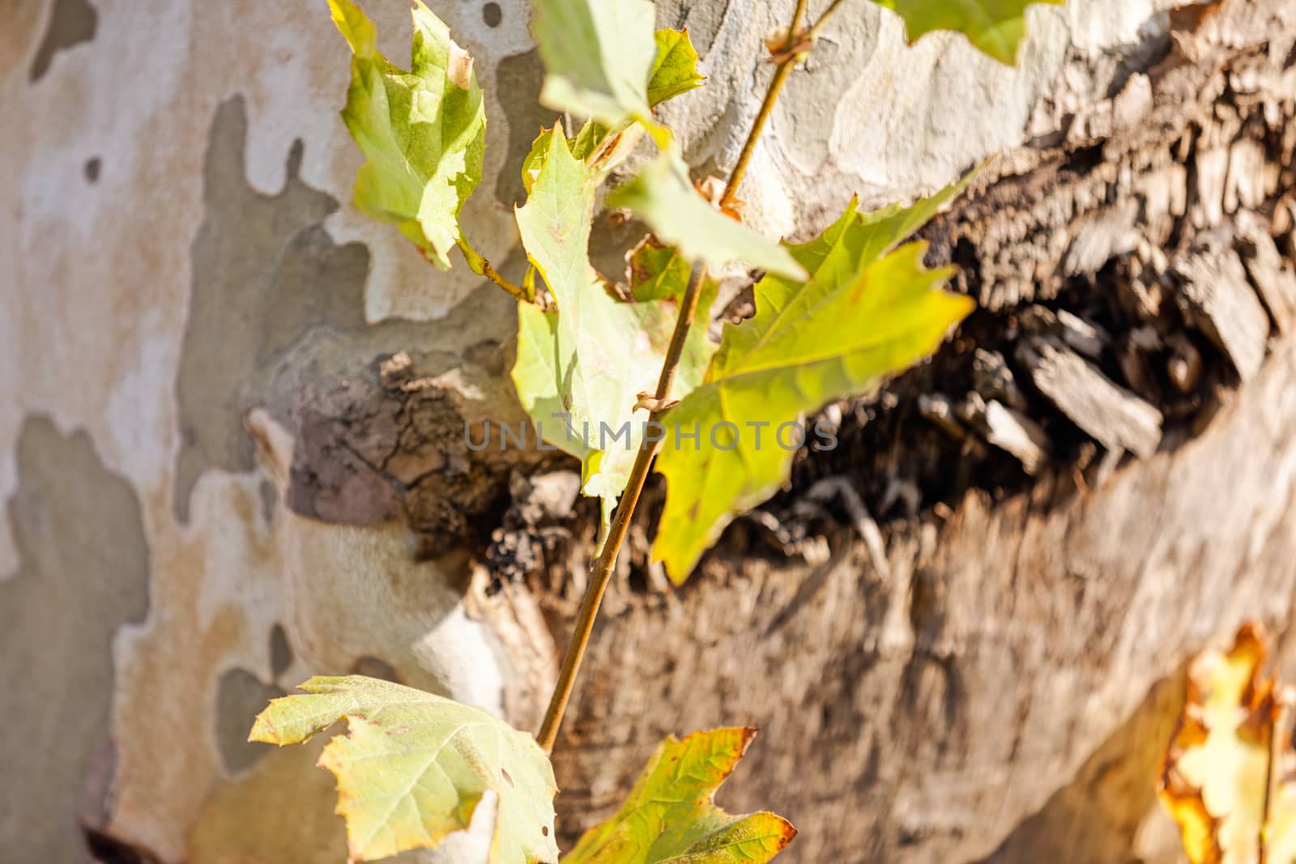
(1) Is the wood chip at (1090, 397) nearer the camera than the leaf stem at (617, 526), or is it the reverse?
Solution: the leaf stem
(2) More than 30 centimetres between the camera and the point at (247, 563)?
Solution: yes
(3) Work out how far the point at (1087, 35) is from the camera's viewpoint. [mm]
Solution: 335 millimetres
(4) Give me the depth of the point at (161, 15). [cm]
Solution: 37.4 centimetres
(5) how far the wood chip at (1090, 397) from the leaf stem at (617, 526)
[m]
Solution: 0.182 metres
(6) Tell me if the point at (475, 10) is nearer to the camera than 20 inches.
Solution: yes
